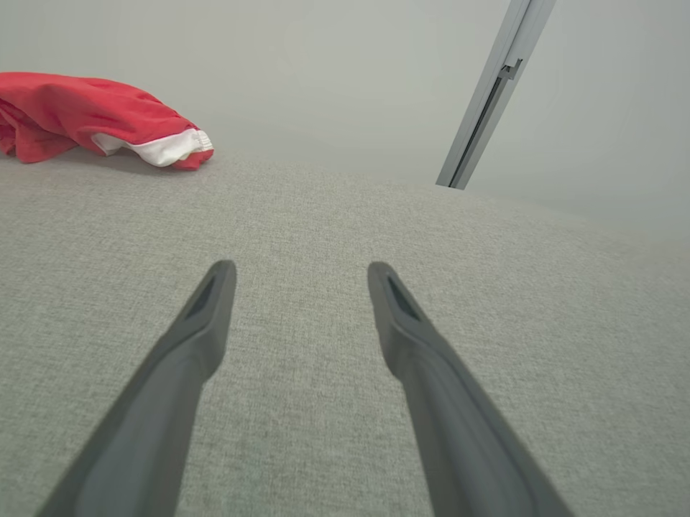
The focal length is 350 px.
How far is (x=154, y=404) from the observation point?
2.43 inches

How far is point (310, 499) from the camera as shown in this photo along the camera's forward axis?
0.471ft

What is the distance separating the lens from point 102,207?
0.841 feet

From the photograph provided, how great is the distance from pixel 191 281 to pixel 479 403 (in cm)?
19.0

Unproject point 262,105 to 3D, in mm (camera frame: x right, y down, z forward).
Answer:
(-159, -297, 663)

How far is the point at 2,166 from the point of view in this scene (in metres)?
0.286

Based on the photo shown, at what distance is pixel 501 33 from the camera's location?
598 millimetres

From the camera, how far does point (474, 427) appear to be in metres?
0.061

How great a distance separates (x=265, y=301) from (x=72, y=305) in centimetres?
10.7

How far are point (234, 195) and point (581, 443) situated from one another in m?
0.291

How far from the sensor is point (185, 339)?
0.074 m

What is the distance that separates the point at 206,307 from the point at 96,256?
181 millimetres

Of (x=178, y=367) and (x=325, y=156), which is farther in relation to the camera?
(x=325, y=156)

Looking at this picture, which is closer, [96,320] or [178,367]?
[178,367]

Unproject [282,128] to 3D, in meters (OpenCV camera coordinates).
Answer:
(-0.125, -0.261, 0.690)

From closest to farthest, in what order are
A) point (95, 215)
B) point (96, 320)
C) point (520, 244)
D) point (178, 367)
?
point (178, 367) → point (96, 320) → point (95, 215) → point (520, 244)

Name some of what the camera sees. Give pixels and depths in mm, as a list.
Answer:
- crumpled red garment (70, 114): 271 mm

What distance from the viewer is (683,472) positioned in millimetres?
192
